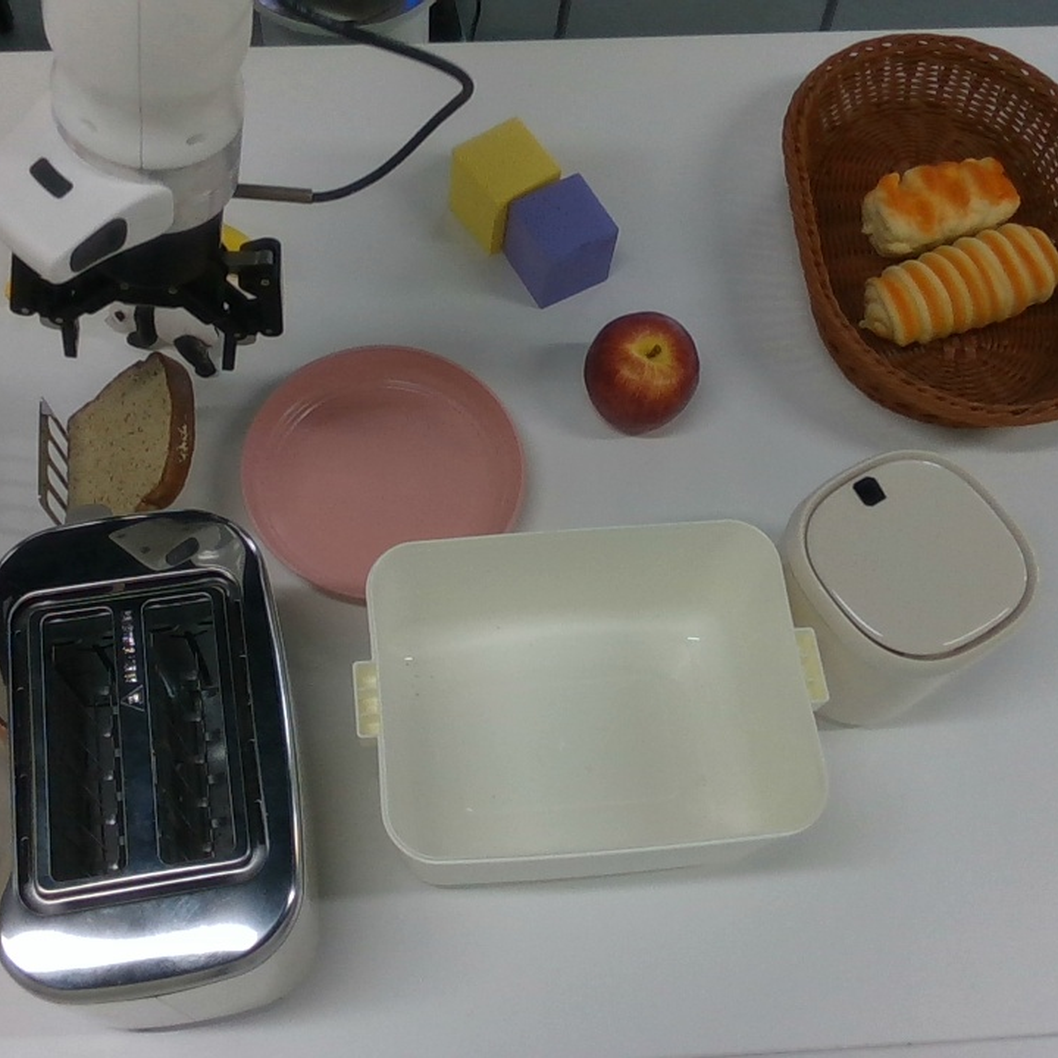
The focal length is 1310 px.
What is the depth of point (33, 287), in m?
0.721
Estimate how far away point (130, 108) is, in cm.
55.9
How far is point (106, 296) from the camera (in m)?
0.722
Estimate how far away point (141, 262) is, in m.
0.664
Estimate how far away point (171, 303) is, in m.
0.726
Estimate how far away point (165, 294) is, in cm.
71.8
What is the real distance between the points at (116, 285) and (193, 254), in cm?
6.1
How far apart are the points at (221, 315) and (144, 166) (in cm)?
16.1
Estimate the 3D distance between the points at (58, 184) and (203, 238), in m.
0.090
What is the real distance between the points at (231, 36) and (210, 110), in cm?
4.4
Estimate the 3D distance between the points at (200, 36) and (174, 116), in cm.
4.8
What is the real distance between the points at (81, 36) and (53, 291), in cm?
24.0
